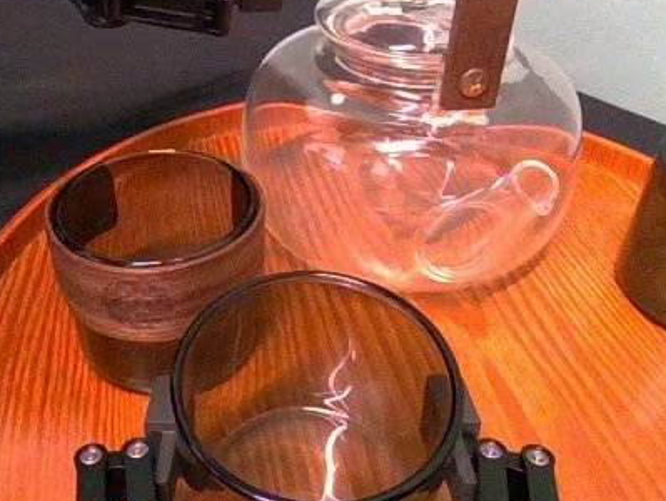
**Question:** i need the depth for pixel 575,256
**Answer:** 29.2cm

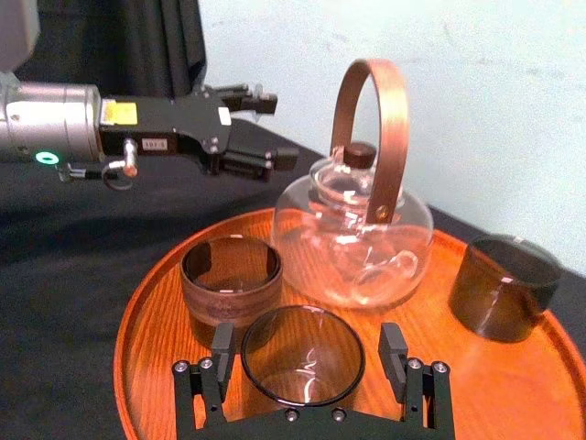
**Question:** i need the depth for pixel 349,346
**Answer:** 20.2cm

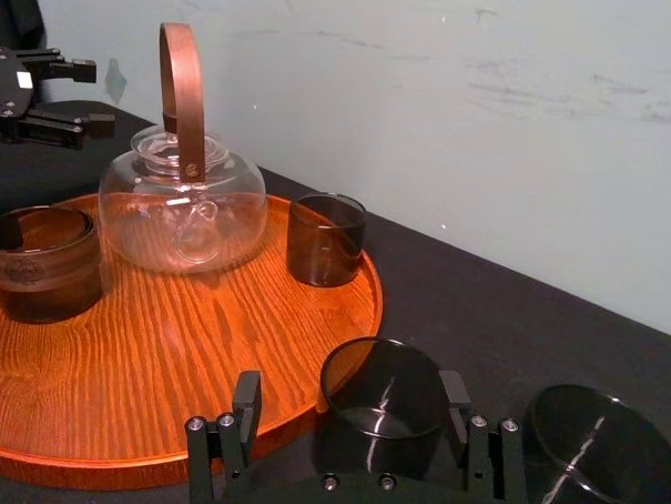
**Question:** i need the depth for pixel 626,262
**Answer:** 38.2cm

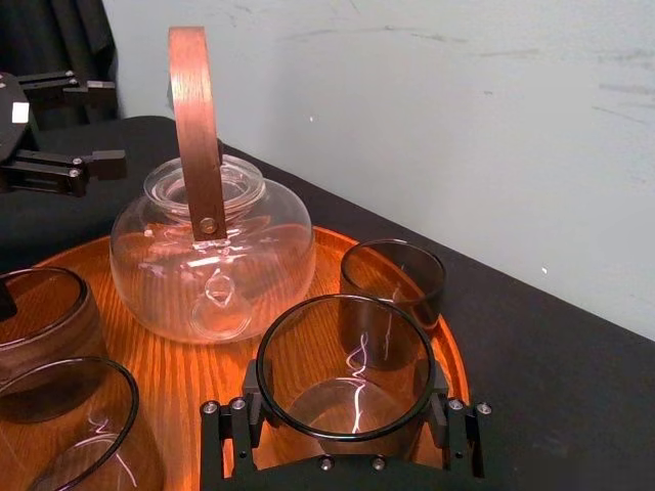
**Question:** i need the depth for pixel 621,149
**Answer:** 26.9cm

